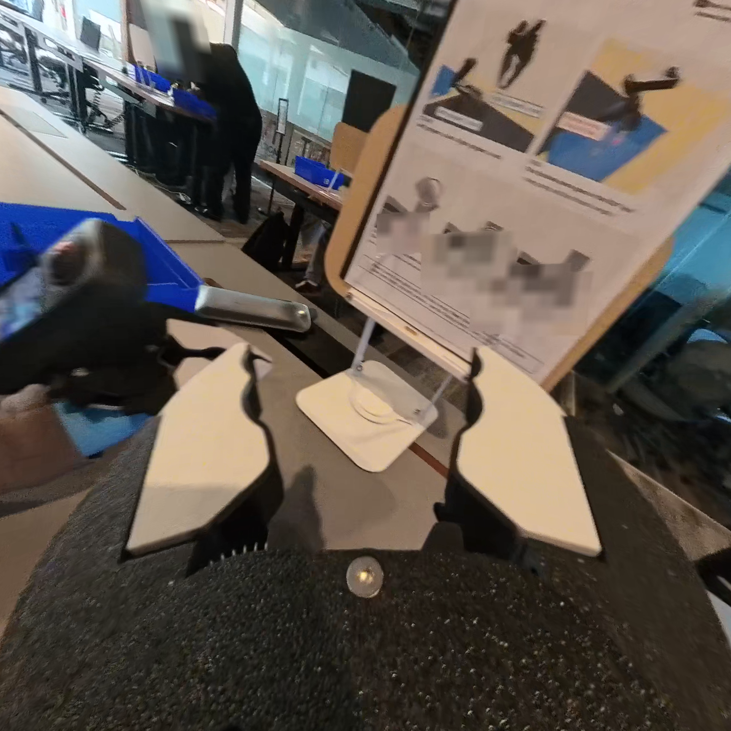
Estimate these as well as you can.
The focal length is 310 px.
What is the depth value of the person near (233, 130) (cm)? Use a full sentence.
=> The scene depth at the person near (233, 130) is 269.3 cm.
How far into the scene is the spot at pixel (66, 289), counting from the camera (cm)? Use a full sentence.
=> The camera is separated from the spot at pixel (66, 289) by 13.4 cm.
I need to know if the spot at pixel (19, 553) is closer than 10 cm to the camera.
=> No.
